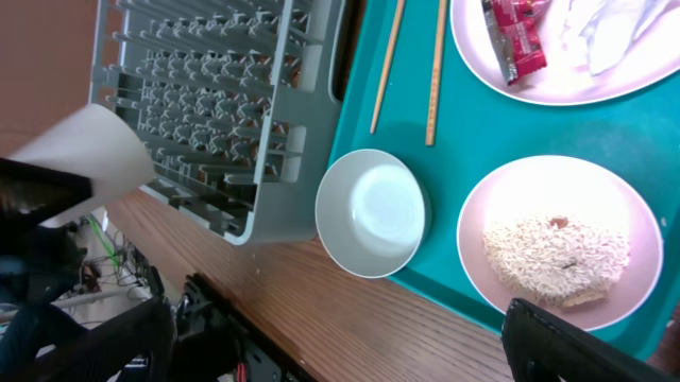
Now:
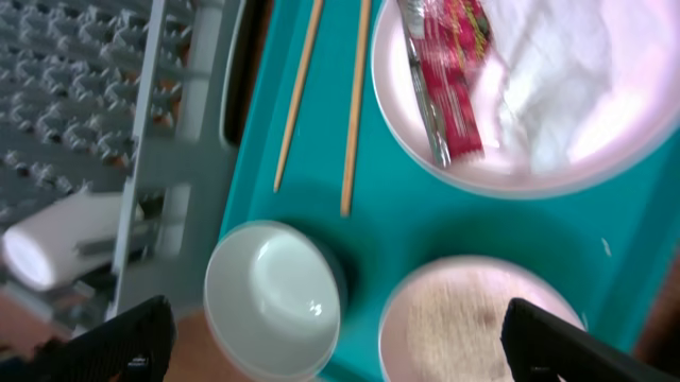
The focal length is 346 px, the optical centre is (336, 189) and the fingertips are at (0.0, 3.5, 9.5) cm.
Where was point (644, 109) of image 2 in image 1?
out of view
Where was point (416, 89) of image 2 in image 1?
[488, 25]
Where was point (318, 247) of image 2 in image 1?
[409, 169]
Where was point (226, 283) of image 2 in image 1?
[333, 204]
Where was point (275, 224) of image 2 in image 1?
[373, 150]
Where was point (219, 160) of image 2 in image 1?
[327, 110]
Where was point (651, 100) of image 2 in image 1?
out of view
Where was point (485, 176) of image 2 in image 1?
[552, 96]
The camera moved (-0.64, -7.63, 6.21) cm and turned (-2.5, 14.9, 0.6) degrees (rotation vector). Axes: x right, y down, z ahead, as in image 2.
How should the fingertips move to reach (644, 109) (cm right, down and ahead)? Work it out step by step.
In image 1: out of view, so can't triangulate
Depth ~ 19.0 cm
Right of the camera ~ 17.1 cm
Down from the camera ~ -4.5 cm
From the fingertips = (right, down, depth) - fingertips = (17.1, -4.5, 19.0) - (0.0, 3.5, 9.5) = (17.1, -8.0, 9.5) cm
Would closing now pinch that exact spot? no
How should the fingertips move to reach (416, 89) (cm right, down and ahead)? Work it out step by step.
In image 1: (488, 25)
Lens distortion: small
With the camera's turn undone = (488, 25) rotated by (2.5, -14.9, -0.6) degrees = (390, 18)
Shift in y = 18 - 89 = -71 px
Pixels from centre = 18 - 189 = -171 px
Depth = (focal length * move down - pixels from centre * move ahead) / shift = (346 * (-7.63) - (-171) * 6.21) / (-71) = (-2639.98 - (-1061.91)) / (-71) = -1578.07 / (-71) = 22.2 cm
Right of the camera = (x - centre x) * depth / focal length = (416 - 336) * 22.2 / 346 = 5.1 cm
Down from the camera = (y - centre y) * depth / focal length = (89 - 189) * 22.2 / 346 = -6.4 cm
From the fingertips = (right, down, depth) - fingertips = (5.1, -6.4, 22.2) - (0.0, 3.5, 9.5) = (5.1, -9.9, 12.7) cm
Would closing now pinch that exact spot? no
